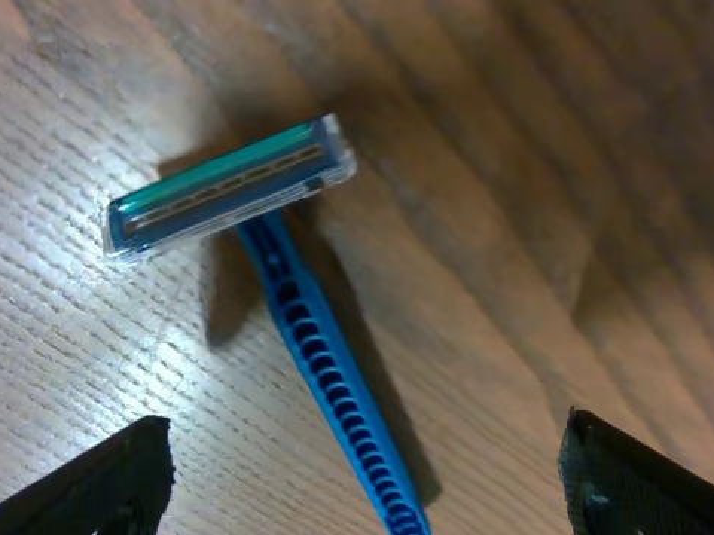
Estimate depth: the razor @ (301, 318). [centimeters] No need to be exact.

10 centimeters.

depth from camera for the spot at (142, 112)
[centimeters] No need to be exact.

9 centimeters.

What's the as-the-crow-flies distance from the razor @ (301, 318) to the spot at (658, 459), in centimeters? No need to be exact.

7 centimeters.

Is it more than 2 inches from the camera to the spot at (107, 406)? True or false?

True.

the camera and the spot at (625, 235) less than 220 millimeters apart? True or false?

True.

